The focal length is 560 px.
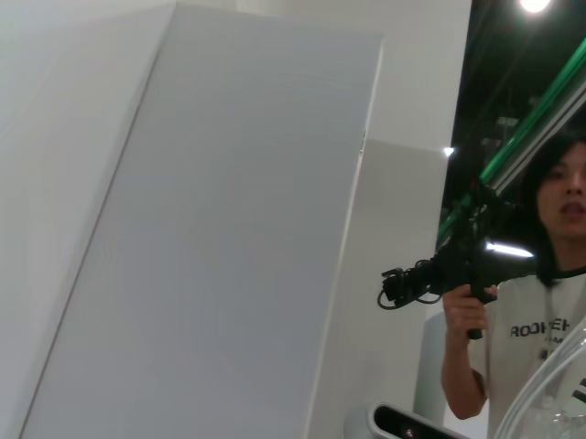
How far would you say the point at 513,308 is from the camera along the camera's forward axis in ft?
3.58

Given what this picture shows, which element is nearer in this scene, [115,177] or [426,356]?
[115,177]

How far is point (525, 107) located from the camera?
13.881 feet

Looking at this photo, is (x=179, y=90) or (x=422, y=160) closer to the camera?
(x=179, y=90)

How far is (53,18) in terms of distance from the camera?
64.4 centimetres

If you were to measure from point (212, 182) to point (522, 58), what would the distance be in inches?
139.36

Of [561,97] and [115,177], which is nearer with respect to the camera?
[115,177]

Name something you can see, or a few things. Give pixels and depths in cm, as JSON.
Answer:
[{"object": "person", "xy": [540, 274], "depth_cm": 108.1}]

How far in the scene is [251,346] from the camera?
80.5 centimetres

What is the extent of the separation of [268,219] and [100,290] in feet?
0.89

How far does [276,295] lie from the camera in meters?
0.83

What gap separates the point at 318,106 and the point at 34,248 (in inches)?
19.08

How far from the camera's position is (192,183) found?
0.88 m

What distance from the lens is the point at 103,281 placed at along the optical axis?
0.83 m

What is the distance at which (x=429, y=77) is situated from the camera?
7.002ft

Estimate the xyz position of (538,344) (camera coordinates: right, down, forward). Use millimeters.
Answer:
(455, 222, 1019)

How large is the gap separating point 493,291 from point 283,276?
38.0 cm

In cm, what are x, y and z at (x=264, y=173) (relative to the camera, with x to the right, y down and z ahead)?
(-3.6, -7.7, 88.5)
